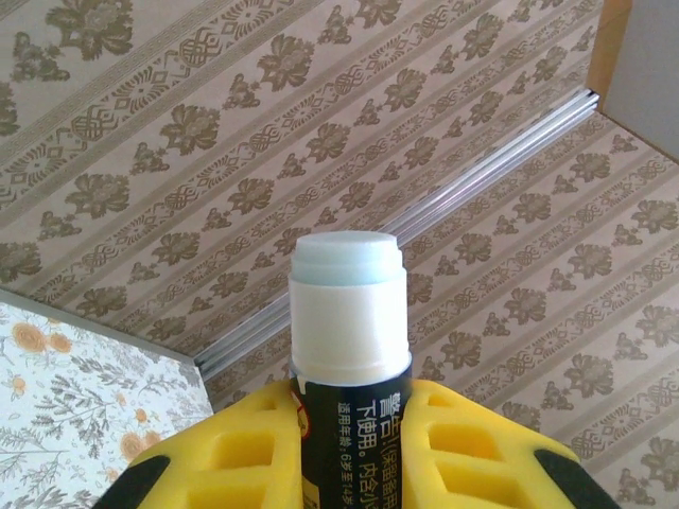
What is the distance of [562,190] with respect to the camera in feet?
2.544

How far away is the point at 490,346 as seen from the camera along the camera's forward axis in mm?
700

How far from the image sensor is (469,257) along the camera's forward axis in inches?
30.65

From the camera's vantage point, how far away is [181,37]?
1.356ft

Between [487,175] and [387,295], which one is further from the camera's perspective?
[487,175]

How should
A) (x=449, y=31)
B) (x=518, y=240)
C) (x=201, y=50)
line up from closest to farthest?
(x=201, y=50) → (x=449, y=31) → (x=518, y=240)

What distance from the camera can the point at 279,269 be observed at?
765mm

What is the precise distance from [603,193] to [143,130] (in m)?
0.756

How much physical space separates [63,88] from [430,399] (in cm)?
46.3

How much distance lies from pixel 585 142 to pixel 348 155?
495mm

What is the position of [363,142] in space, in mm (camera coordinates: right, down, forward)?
(31, -174, 637)

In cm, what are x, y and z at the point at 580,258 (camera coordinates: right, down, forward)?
(41.3, 0.5, 71.3)

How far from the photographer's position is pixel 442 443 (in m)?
0.071

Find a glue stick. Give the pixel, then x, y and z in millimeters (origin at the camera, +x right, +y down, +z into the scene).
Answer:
[350,318], at (1, 11, 73)

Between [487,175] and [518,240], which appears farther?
[487,175]

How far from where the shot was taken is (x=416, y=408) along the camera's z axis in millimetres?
77

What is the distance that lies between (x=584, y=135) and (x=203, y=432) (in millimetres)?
929

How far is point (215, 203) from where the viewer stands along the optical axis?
1.914 feet
